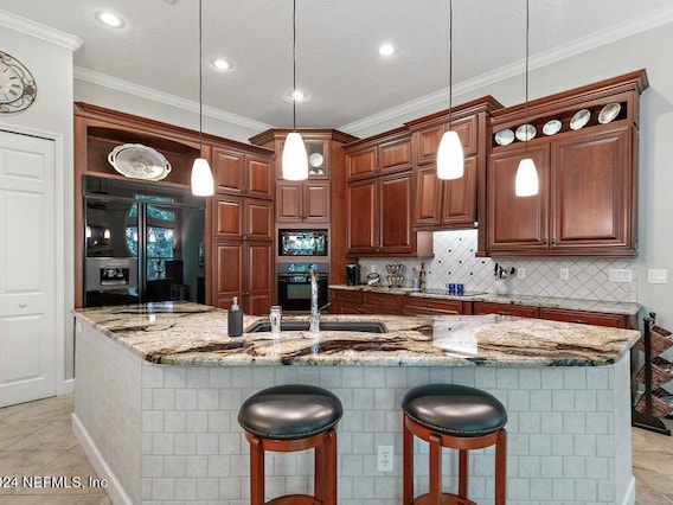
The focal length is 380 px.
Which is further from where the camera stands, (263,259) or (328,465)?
(263,259)

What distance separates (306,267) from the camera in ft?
15.5

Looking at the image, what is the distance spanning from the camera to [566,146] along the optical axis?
3.00 meters

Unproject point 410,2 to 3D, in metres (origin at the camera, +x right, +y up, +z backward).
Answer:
(0.55, 1.84, -2.76)

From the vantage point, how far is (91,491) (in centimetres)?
199

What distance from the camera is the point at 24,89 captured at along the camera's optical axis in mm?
3137

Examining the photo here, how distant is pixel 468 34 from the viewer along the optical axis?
3112mm

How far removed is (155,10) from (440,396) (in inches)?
130

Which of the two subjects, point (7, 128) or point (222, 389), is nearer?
point (222, 389)

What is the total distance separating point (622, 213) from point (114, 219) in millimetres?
4272

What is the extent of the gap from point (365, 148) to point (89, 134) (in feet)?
9.53

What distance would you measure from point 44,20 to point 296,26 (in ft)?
6.57

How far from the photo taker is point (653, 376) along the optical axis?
2.54 m

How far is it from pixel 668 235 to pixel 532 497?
2.42m

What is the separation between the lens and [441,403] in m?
1.30

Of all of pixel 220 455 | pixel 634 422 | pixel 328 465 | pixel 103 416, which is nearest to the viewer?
pixel 328 465

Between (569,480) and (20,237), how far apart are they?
13.2 ft

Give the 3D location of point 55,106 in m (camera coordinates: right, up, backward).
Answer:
(-2.39, 1.25, -3.30)

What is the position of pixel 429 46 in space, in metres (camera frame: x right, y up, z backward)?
(0.82, 1.82, -3.29)

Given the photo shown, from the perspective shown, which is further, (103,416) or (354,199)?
(354,199)

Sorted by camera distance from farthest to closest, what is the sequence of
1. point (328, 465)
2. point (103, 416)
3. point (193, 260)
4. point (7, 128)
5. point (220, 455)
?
point (193, 260)
point (7, 128)
point (103, 416)
point (220, 455)
point (328, 465)

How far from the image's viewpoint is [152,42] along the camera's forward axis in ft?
10.9

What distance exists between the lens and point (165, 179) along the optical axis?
425 cm
